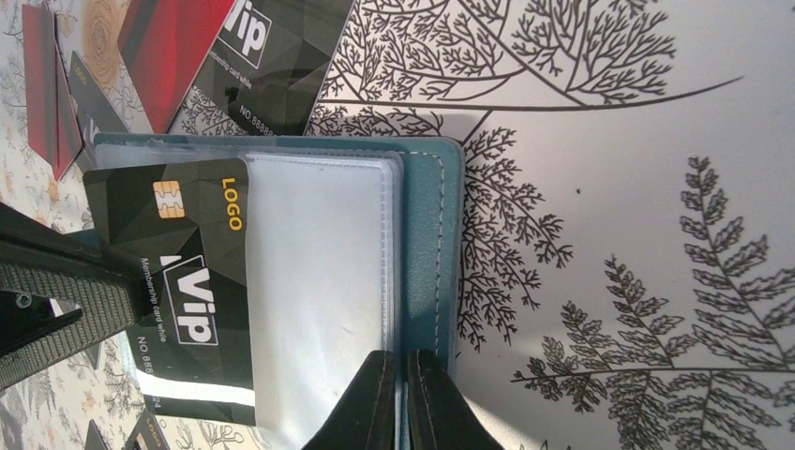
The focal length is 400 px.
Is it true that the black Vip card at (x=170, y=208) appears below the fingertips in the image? no
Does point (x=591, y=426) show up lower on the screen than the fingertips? yes
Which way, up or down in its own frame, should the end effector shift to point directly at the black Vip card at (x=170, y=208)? up
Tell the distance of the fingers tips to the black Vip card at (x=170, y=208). 84 millimetres
